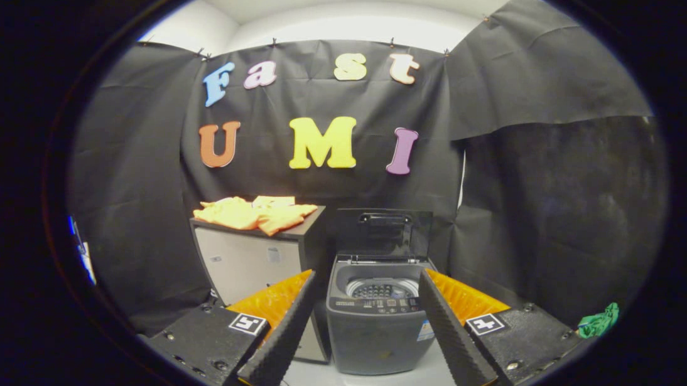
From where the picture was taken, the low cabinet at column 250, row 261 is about 49.9 centimetres away.
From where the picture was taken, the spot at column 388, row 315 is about 48.2 centimetres away.
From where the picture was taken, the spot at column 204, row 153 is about 106.2 centimetres away.
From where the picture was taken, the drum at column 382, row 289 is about 74.2 centimetres away.
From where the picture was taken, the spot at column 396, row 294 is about 71.0 centimetres away.
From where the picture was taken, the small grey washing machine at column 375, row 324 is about 48.5 centimetres away.
